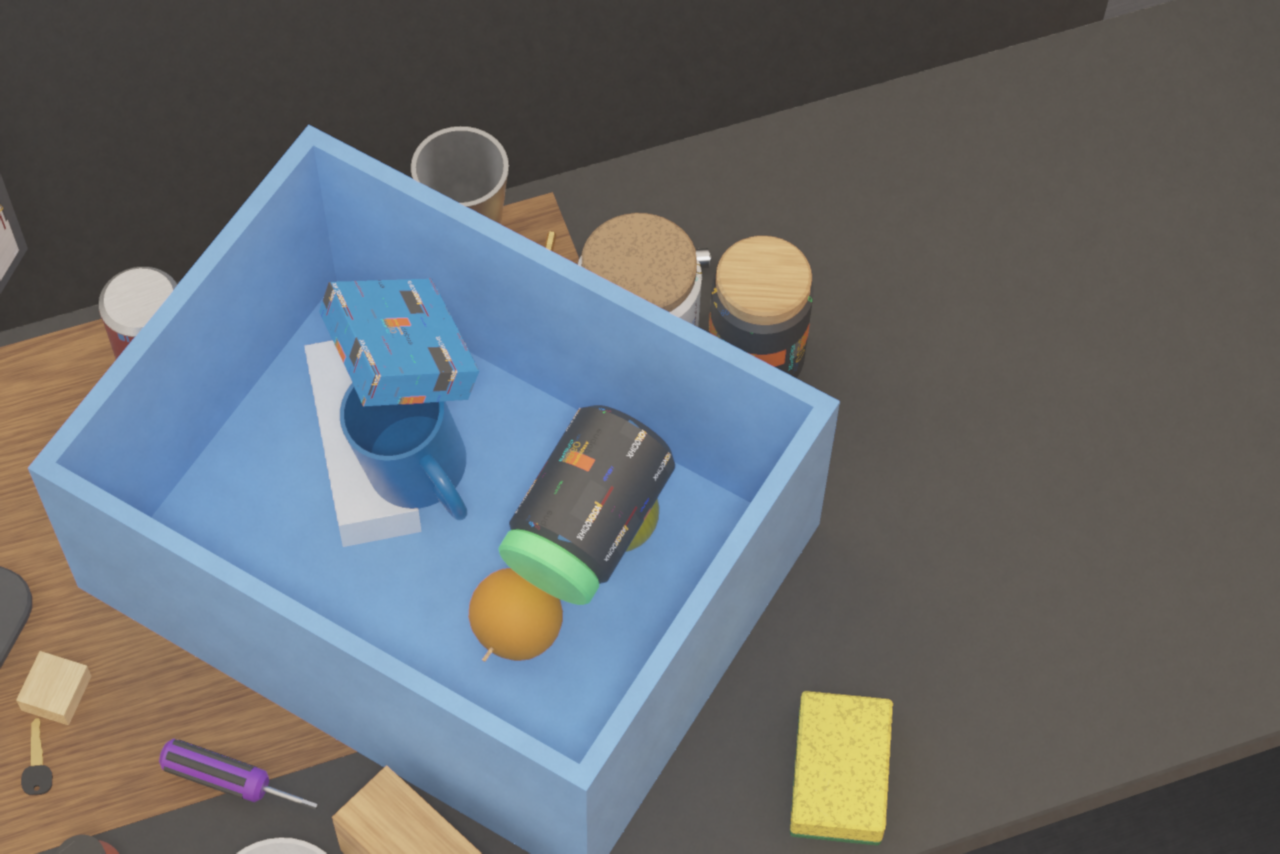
(1) Find the real distance, not the image one, between the spot at pixel (1100,514) and the screwdriver near (220,772).
Options: 0.1 m | 0.6 m | 0.4 m | 0.2 m
Solution: 0.6 m
(2) Please report the distance between the lens and the spot at pixel (456,151).
Options: 7.1 m | 14.0 m | 3.5 m | 1.8 m
Solution: 1.8 m
(3) Range to the jar near (764,301)?
Options: 1.7 m | 2.8 m | 1.0 m
Solution: 1.7 m
(4) Give me the depth of the block near (54,688).
Options: 0.8 m | 3.4 m | 1.6 m
Solution: 1.6 m
(5) Farther one, the spot at pixel (177,266) or the spot at pixel (315,698)?
Options: the spot at pixel (315,698) | the spot at pixel (177,266)
Solution: the spot at pixel (177,266)
